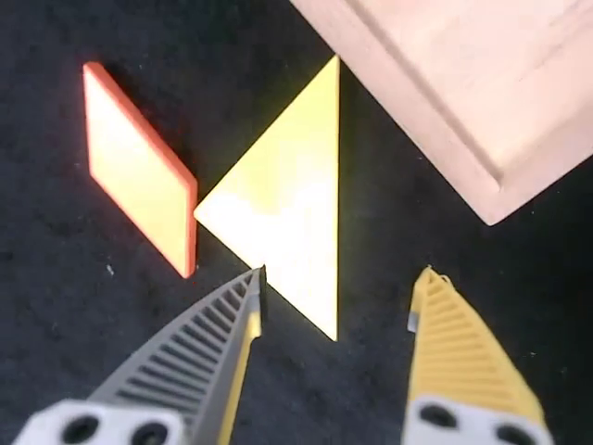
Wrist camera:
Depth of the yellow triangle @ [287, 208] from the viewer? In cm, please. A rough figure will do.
~15 centimetres
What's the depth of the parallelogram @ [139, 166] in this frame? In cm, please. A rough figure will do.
~15 centimetres
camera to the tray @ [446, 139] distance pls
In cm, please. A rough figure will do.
~13 centimetres
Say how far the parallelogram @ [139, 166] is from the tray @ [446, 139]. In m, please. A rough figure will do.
~0.10 metres
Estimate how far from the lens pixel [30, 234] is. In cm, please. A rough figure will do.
~16 centimetres
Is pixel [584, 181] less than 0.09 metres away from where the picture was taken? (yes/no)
no
